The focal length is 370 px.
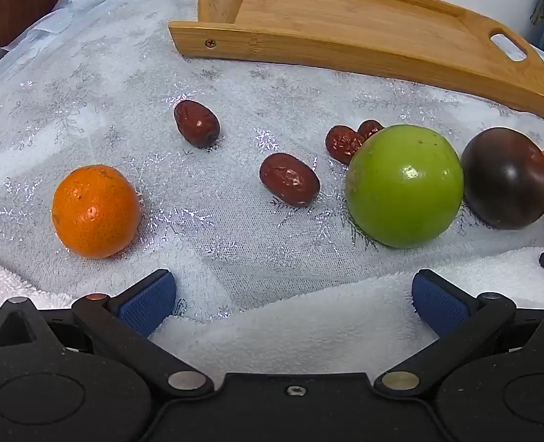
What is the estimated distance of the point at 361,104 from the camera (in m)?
0.236

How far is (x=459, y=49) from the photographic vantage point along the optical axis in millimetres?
325

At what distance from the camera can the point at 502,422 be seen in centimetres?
4.4

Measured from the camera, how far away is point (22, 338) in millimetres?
78

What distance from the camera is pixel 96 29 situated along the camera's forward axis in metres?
0.287

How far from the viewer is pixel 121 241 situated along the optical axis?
148 millimetres

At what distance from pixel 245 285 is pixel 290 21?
252 millimetres

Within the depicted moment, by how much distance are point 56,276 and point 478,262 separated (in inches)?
7.95

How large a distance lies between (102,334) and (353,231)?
0.131 metres

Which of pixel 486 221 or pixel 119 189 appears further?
pixel 486 221

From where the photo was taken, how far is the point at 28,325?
0.247ft

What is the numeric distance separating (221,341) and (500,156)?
172 mm

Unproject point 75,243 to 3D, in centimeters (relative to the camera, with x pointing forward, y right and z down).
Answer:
(13.9, -8.3, 1.1)

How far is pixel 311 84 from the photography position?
0.794 ft

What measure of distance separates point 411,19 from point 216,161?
1.087 feet

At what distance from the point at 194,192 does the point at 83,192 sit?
0.058 metres

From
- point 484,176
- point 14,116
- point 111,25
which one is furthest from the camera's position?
point 111,25

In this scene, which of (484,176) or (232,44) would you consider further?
(232,44)

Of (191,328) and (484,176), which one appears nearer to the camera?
(191,328)

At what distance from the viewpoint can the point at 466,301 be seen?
95mm

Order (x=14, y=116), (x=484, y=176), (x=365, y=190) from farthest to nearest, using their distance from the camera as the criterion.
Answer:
1. (x=14, y=116)
2. (x=484, y=176)
3. (x=365, y=190)

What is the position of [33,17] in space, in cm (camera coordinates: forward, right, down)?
(33.5, -31.0, -24.6)

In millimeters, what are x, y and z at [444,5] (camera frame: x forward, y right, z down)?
(410, 244, -305)
